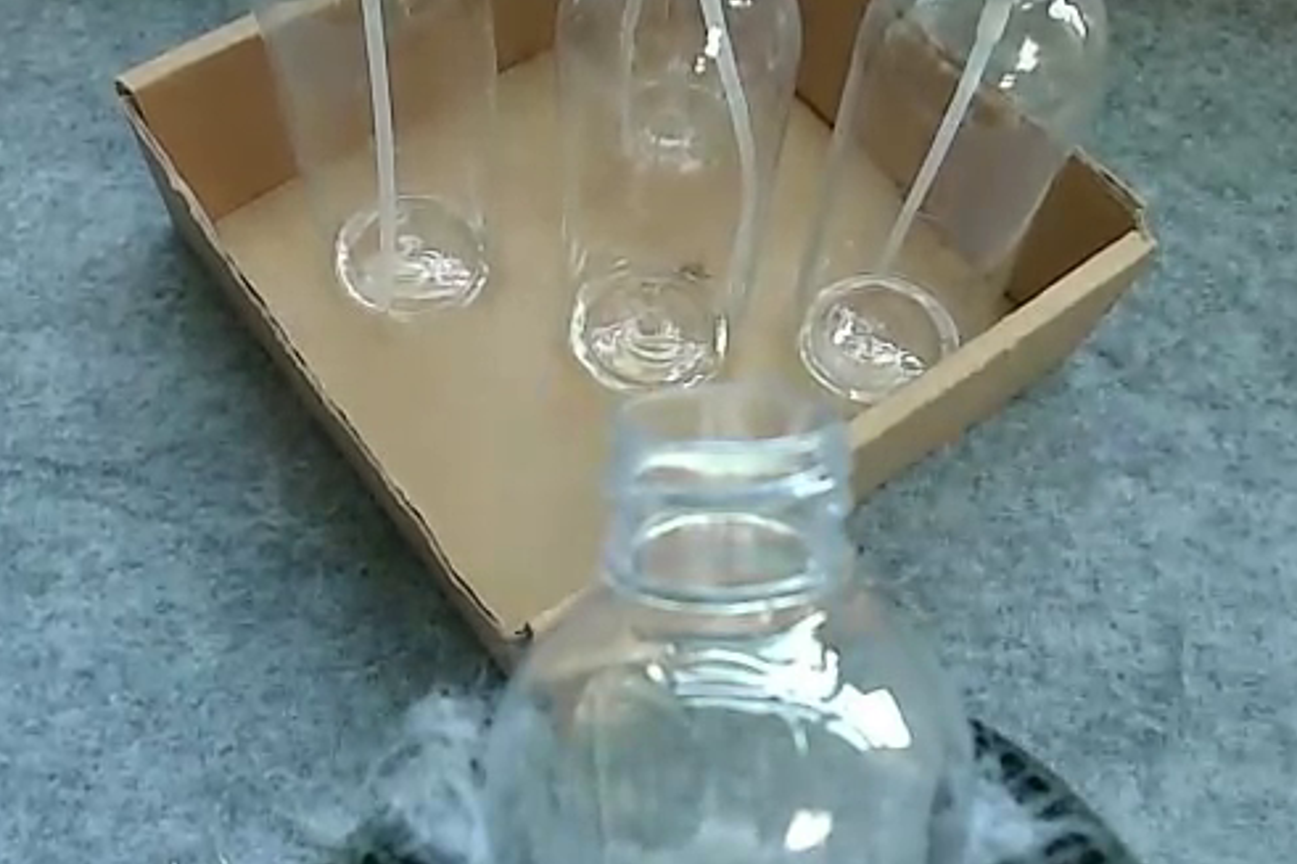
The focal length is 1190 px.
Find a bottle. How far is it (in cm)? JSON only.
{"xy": [976, 80], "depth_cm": 18.7}
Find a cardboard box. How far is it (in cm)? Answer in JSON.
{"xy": [466, 416], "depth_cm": 26.2}
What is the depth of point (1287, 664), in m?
0.246
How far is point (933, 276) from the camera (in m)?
0.226
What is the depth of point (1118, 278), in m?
0.238
